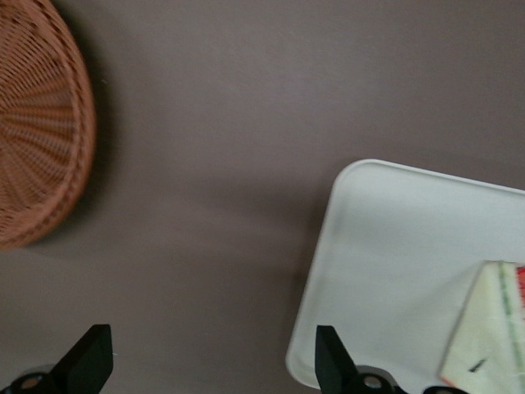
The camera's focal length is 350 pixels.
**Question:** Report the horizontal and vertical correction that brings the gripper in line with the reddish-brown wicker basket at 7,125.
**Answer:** 24.6 cm left, 11.8 cm up

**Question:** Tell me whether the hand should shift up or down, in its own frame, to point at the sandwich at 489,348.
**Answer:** down

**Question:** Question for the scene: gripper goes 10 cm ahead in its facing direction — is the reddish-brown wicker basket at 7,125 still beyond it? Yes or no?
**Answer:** yes

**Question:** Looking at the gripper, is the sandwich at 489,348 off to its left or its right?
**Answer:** right

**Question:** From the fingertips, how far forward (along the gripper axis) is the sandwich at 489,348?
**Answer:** 15.9 cm

